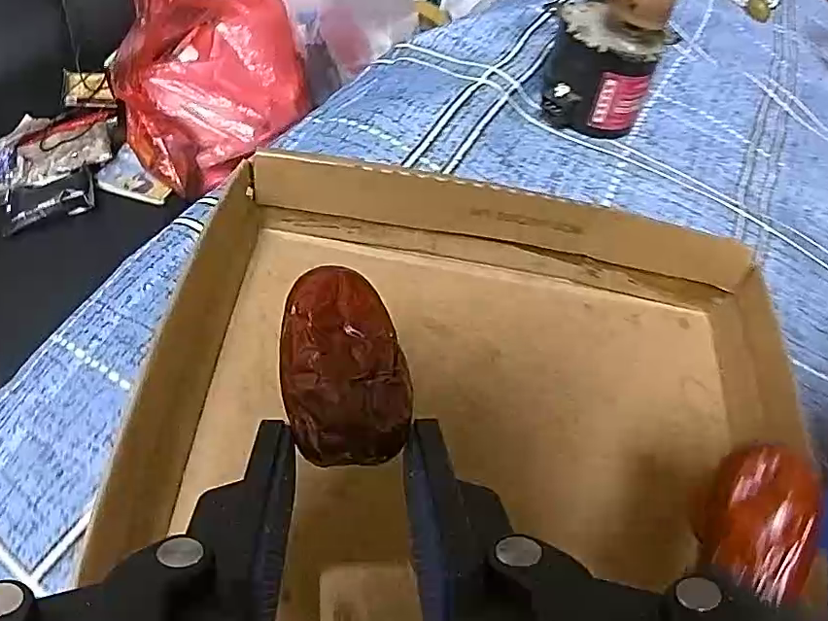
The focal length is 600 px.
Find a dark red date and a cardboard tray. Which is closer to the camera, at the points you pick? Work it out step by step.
Dark red date: at (341, 365), depth ≈ 11.1 cm
Cardboard tray: at (502, 224), depth ≈ 21.0 cm
Depths: 11.1 < 21.0
Answer: dark red date
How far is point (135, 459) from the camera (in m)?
0.146
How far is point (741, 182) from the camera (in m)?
0.274
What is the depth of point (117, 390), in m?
0.188
